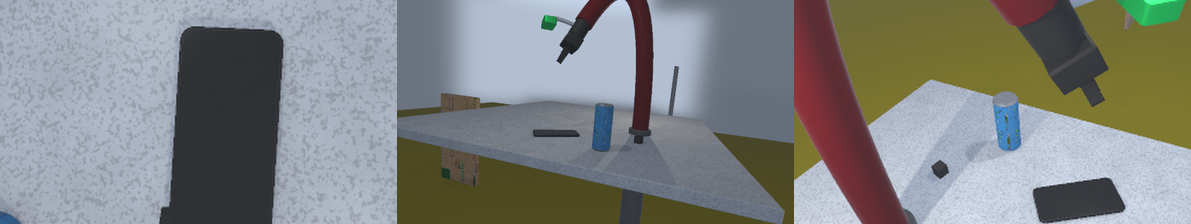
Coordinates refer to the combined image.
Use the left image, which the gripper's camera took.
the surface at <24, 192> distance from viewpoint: 15 in
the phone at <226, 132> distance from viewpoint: 14 in
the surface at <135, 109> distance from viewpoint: 15 in
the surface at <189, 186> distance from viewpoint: 14 in
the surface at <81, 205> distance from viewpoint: 15 in
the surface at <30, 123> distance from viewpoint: 15 in
